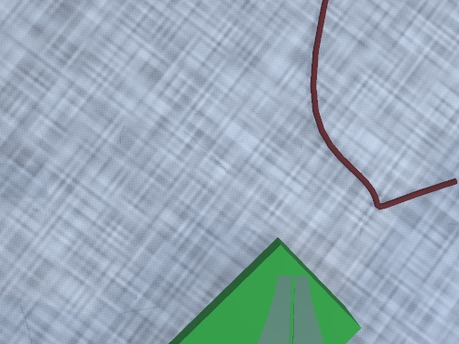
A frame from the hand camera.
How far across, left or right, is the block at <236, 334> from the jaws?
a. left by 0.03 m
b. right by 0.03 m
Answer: a
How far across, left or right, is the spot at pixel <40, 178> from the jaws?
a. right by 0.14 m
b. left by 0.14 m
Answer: b
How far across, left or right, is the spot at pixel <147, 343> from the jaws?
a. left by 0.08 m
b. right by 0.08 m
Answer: a
